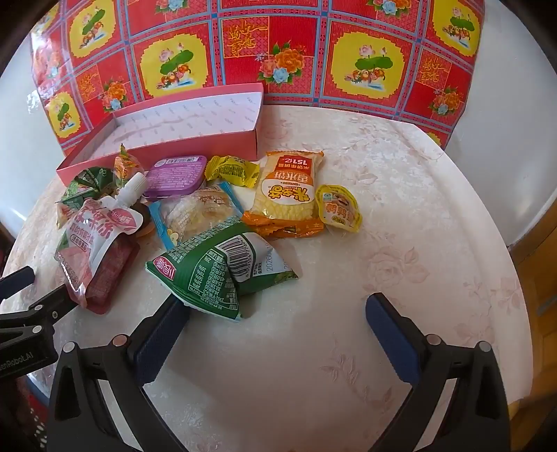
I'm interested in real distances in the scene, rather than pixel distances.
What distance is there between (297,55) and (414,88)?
195 mm

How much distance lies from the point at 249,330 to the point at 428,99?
16.21 inches

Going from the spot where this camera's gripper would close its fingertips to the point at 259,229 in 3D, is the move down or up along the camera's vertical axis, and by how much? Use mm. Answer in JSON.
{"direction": "up", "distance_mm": 39}

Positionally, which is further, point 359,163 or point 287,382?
point 359,163

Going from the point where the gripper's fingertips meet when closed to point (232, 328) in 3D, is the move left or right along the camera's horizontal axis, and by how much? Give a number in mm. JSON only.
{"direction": "left", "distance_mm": 26}

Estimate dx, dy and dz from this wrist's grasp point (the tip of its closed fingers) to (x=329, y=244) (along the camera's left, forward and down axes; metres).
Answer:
(-0.031, 0.006, -0.029)

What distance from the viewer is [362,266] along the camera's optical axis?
12.5 centimetres

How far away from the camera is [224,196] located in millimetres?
136

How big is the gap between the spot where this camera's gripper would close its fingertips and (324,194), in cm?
6.8

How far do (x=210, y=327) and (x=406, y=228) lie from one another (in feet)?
0.490

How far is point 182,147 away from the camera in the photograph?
0.163 metres

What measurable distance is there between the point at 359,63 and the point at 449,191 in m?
0.217

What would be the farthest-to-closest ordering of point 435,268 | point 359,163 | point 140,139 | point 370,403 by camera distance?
1. point 140,139
2. point 359,163
3. point 435,268
4. point 370,403

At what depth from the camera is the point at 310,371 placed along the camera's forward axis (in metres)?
0.090

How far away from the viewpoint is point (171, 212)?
0.123 metres

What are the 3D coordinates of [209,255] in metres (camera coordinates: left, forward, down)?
(0.031, 0.090, 0.010)

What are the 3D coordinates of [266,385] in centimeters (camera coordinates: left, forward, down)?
(0.7, 8.6, 7.5)

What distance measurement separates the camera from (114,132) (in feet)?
0.828

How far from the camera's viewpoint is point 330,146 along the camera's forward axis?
207 millimetres

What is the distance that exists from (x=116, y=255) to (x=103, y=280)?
18mm

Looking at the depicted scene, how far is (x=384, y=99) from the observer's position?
0.869 ft

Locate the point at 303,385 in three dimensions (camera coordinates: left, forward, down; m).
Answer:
(-0.012, 0.086, 0.076)

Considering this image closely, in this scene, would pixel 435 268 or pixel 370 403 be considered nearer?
pixel 370 403

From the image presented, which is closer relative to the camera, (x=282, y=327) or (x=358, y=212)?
(x=282, y=327)

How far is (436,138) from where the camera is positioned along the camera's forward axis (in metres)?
0.306

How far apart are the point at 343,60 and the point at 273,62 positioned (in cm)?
10.0

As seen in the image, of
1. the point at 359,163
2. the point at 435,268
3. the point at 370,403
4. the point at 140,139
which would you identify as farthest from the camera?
the point at 140,139
